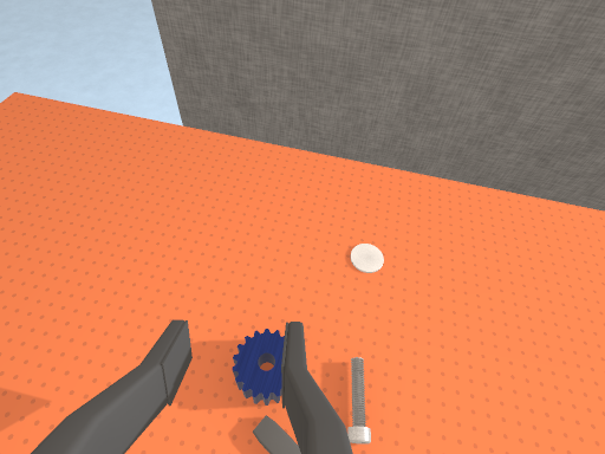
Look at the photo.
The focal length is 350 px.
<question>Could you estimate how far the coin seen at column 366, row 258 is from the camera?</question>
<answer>0.267 m</answer>
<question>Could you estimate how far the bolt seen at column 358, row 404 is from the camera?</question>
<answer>0.199 m</answer>
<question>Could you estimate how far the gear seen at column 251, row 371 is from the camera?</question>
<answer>0.196 m</answer>
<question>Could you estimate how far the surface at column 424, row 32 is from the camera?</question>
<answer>0.513 m</answer>
